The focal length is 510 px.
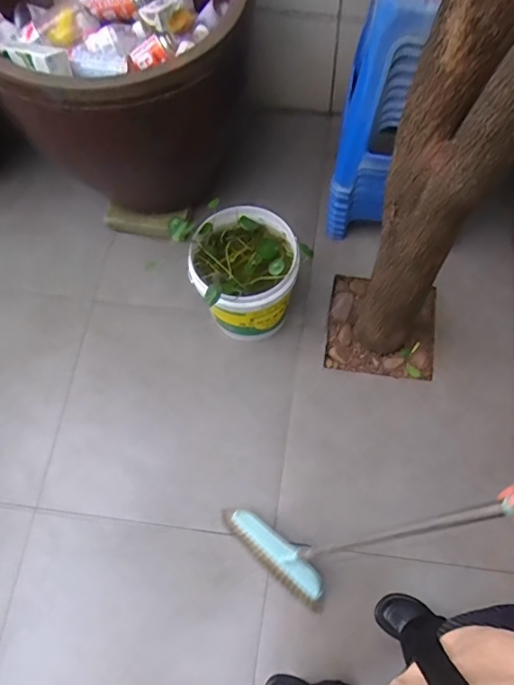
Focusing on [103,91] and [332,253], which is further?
[332,253]

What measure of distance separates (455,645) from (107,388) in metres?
1.057

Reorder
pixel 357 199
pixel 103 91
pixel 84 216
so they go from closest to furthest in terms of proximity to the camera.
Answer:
pixel 103 91
pixel 357 199
pixel 84 216

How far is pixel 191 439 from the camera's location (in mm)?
1289

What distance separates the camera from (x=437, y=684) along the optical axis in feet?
1.193

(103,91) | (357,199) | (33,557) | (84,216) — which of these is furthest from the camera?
(84,216)

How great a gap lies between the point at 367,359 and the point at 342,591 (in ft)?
1.966

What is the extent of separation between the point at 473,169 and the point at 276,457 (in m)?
0.812

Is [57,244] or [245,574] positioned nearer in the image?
[245,574]

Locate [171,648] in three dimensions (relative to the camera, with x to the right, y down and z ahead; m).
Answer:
(-0.199, 0.719, 1.126)

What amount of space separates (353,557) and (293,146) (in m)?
1.154

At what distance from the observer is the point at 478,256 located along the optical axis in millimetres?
1428

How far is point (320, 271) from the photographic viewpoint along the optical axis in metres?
1.463

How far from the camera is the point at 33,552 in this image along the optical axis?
122.0cm

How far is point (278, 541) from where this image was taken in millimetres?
1081

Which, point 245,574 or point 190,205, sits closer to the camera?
point 245,574

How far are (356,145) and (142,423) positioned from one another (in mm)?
855

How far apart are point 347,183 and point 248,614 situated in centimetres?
108.7

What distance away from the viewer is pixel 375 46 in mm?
1075

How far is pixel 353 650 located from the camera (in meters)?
1.059

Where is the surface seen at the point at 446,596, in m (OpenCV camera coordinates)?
(0.446, 0.600, 1.108)

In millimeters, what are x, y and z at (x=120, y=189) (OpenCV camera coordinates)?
(-345, -380, 1408)

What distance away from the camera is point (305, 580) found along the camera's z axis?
3.476 ft
